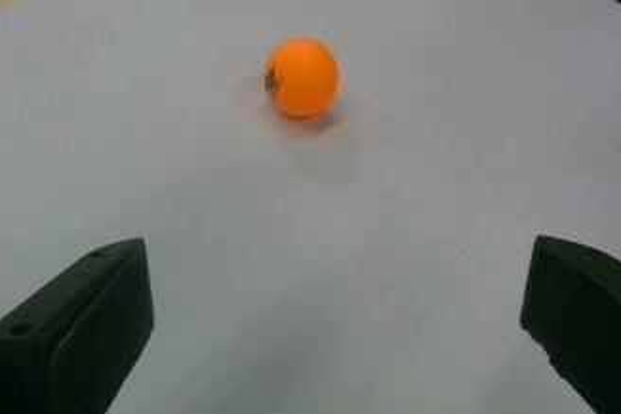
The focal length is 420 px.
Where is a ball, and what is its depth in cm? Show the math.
Location: (301, 77)
Endpoints: (300, 37), (300, 119)
Size in pixels = 119 − 37 = 82 px
Real size ≈ 4.0 cm
Distance = focal length × real size ÷ size in pixels = 420 × 4.0 ÷ 82 = 20.5 cm
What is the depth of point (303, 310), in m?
0.166
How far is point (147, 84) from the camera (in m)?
0.236
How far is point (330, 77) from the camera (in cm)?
21.1
